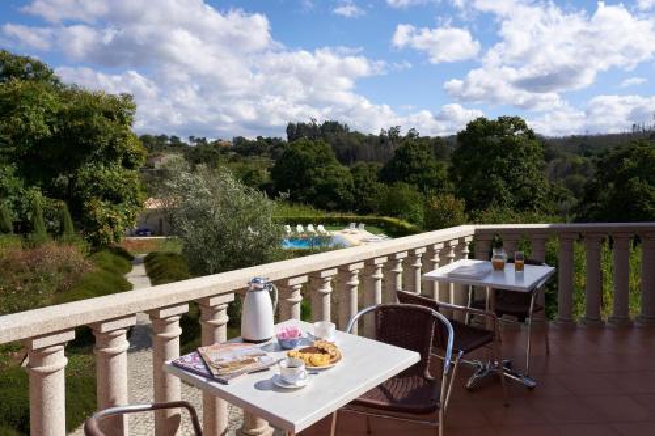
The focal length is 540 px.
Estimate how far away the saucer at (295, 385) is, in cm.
165.9
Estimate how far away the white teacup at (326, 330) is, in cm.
210.9
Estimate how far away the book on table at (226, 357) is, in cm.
183.4
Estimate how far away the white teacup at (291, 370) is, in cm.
167.0
